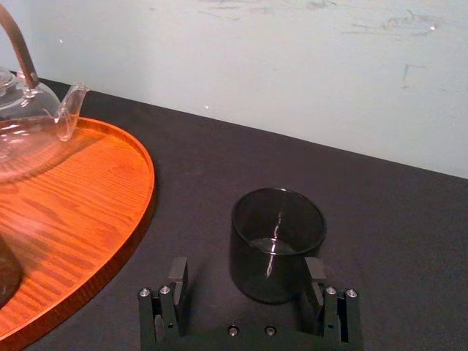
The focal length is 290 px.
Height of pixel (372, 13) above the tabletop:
16.3 centimetres.
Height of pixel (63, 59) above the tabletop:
4.4 centimetres.
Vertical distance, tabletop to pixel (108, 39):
9.3 centimetres.
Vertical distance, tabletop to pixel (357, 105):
6.2 centimetres.
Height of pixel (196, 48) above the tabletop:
9.9 centimetres.
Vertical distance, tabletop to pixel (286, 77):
8.0 centimetres.
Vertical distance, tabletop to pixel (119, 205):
0.0 centimetres.
